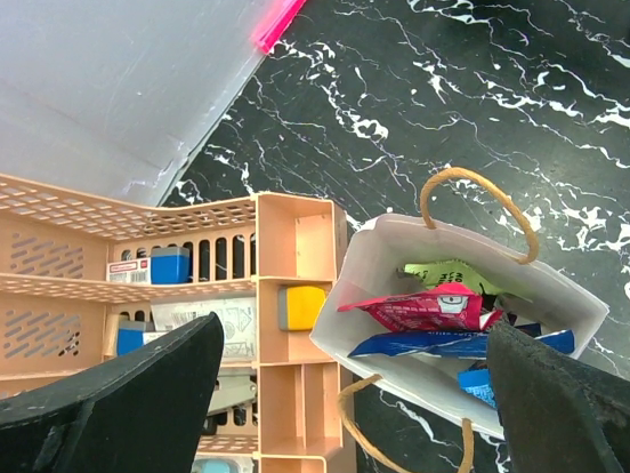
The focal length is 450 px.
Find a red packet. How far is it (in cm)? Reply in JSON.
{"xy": [450, 305], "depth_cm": 28.6}
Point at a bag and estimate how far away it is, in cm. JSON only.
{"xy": [392, 241], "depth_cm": 29.9}
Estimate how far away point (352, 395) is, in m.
0.465
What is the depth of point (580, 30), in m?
0.451
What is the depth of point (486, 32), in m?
0.480
